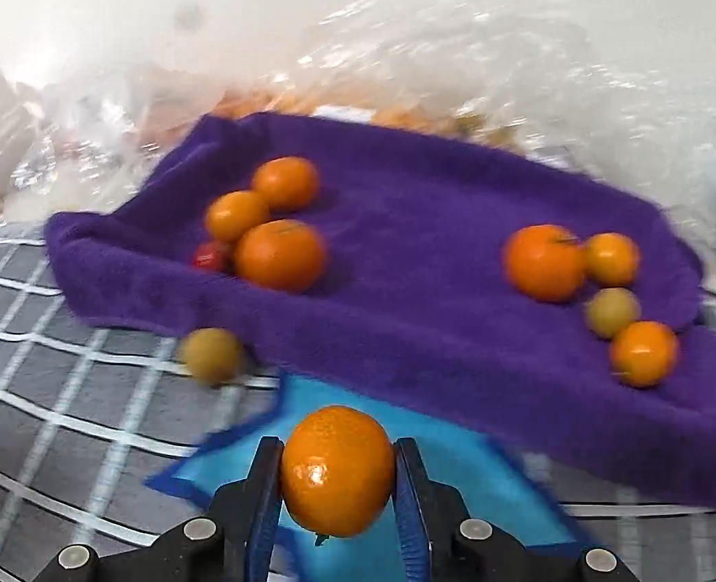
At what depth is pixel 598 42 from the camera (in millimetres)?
328

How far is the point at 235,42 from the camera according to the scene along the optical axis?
0.407 meters

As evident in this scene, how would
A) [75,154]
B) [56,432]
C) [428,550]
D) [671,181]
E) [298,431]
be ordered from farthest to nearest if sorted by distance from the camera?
1. [671,181]
2. [75,154]
3. [56,432]
4. [298,431]
5. [428,550]

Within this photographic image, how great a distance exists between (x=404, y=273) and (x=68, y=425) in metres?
0.182

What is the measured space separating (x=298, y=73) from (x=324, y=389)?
1.033 feet

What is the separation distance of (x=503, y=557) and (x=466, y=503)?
7.9 centimetres

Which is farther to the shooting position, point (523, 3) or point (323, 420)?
point (523, 3)

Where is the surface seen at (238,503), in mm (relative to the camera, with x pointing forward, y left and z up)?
(79, 26, -45)

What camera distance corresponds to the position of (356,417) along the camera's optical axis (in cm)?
10.7

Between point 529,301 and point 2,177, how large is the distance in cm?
59.8

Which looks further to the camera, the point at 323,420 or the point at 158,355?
the point at 158,355

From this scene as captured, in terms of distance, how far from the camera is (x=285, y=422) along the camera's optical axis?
0.157m

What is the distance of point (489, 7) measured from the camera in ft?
1.102

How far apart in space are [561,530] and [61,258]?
256 mm

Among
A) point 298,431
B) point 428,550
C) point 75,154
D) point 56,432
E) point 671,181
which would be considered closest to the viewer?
point 428,550

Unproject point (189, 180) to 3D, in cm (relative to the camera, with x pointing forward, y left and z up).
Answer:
(25.5, 10.9, 7.5)

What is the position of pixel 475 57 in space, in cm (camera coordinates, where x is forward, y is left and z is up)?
(34.3, -11.2, 22.3)

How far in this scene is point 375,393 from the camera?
16.2 centimetres

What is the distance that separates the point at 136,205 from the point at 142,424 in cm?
13.2

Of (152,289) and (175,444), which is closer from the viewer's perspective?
(175,444)

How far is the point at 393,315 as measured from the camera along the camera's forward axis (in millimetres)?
198

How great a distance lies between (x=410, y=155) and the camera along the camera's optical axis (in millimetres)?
304

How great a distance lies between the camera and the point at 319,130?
0.317m
